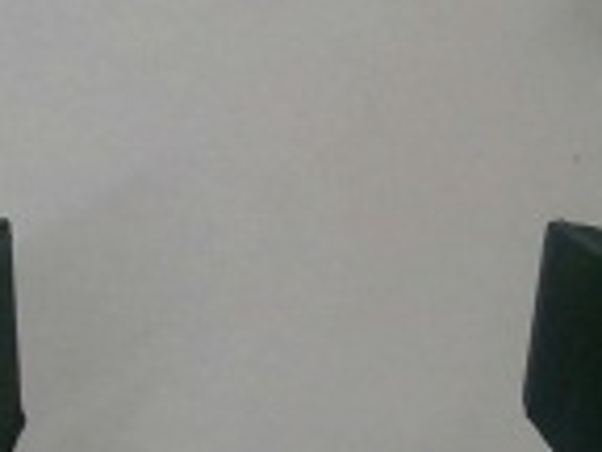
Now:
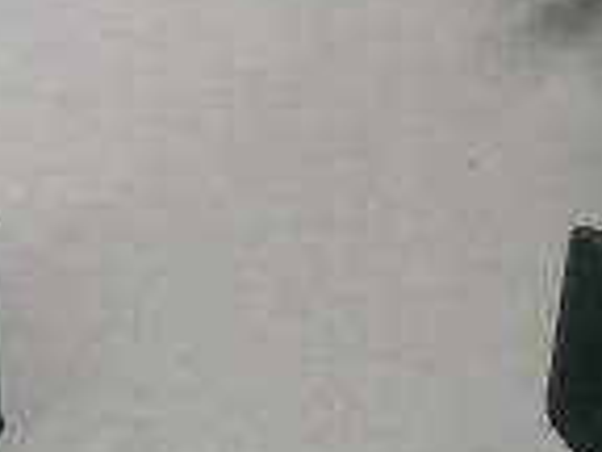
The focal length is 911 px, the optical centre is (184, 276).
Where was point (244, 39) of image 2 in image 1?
out of view
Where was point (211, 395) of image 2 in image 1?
[255, 392]
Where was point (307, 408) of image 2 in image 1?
[358, 414]
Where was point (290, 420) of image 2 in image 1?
[339, 426]
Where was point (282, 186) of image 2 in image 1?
[355, 165]
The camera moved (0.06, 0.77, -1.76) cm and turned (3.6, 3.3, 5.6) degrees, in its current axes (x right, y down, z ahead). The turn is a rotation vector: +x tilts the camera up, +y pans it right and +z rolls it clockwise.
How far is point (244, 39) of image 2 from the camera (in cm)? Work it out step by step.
In image 1: out of view, so can't triangulate
Estimated depth ≈ 27.1 cm
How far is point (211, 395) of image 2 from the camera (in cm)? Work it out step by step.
In image 1: (255, 392)
Lens distortion: small
Without the rotation = (255, 392) rotated by (-3.6, -3.3, -5.6) degrees = (217, 445)
Shift in y = 445 − 395 = 50 px
Pixels from centre = 445 − 276 = 169 px
Depth = (focal length × move down − pixels from centre × move ahead) / shift = (911 × 0.77 − 169 × (-1.76)) / 50 = (701.47 − (-297.44)) / 50 = 998.91 / 50 = 20.0 cm
